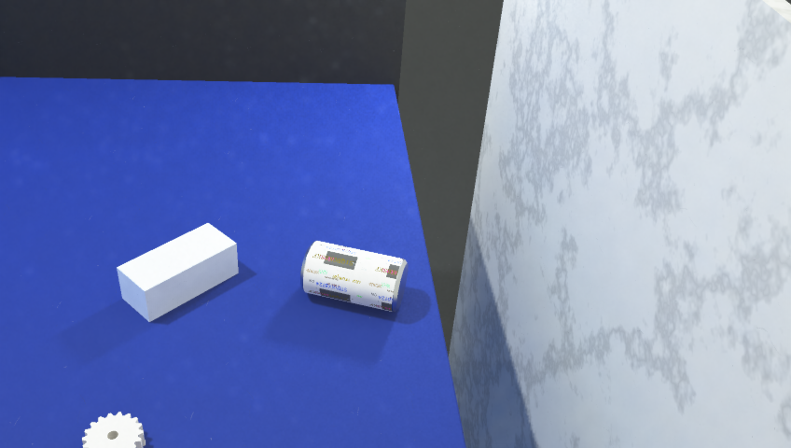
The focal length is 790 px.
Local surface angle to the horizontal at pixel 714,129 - 90°
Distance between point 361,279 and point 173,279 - 0.222 metres
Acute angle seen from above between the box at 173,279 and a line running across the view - 47°
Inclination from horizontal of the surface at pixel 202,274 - 90°
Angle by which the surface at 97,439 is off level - 0°
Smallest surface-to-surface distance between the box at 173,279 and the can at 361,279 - 0.092 metres
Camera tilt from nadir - 53°
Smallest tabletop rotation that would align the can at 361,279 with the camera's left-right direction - 14°
